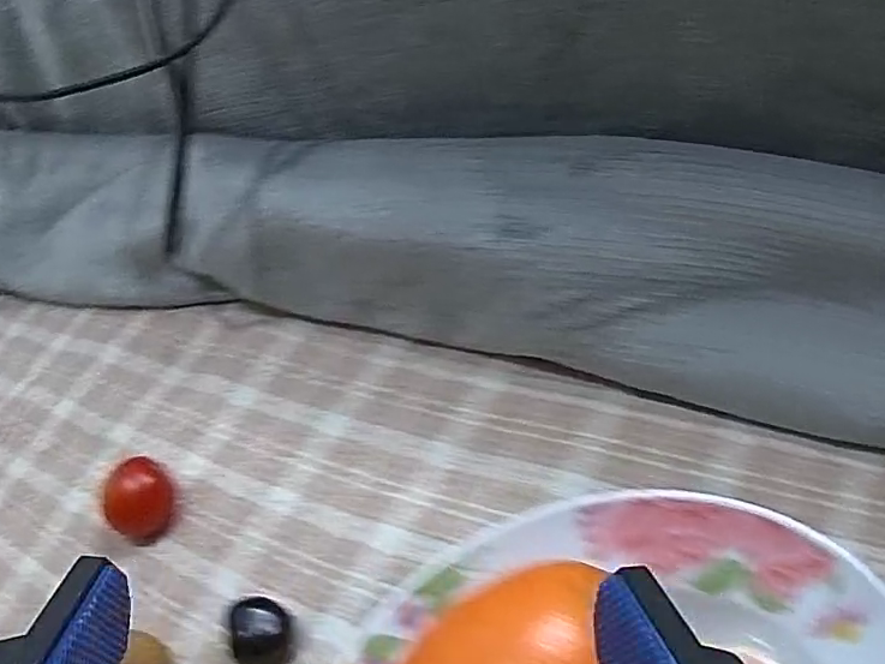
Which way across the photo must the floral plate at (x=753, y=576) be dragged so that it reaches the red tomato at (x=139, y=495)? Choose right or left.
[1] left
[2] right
[1]
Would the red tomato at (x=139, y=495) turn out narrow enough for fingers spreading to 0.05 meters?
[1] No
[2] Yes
[2]
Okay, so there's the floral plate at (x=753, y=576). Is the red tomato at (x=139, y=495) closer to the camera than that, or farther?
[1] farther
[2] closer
[1]
